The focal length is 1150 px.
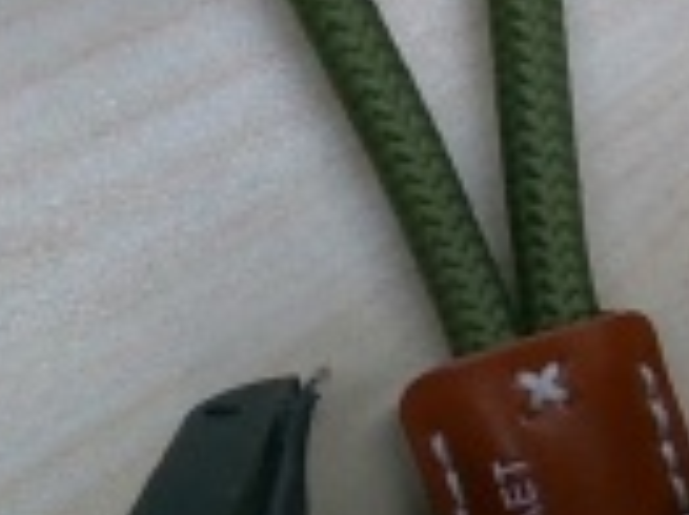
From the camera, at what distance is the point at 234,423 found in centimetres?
8.6

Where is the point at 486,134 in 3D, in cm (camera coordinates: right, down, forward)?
(1.5, -1.2, 11.6)

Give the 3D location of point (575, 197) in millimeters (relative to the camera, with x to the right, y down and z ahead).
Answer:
(22, -6, 110)

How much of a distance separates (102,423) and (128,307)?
0.037 feet

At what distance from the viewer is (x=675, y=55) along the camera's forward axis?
0.389 ft

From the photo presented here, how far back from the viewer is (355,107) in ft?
0.360

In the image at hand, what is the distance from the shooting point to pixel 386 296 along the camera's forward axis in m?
0.114

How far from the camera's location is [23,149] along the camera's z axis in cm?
11.3

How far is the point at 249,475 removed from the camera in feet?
0.256

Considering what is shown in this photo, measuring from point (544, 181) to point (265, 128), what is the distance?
0.028 meters

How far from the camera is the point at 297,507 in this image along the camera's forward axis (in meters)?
0.086

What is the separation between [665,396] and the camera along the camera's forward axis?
0.104m

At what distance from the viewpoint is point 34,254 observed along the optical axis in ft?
0.368

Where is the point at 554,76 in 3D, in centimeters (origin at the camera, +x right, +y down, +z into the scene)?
(2.0, -1.7, 11.0)

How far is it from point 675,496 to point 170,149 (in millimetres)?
58
